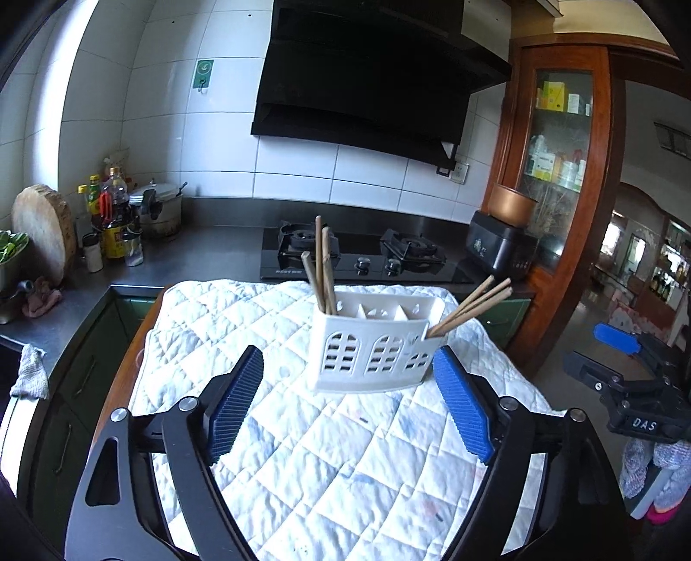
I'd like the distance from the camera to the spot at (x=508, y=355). Its depth is about 112.3 cm.
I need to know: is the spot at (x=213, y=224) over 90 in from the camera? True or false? false
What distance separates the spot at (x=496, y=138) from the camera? 114.1 cm, roughly.
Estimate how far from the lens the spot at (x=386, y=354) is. 35.4 cm, roughly.
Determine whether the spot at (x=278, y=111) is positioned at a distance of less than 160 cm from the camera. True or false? true
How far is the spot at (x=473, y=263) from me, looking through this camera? Roughly 110.9 cm.
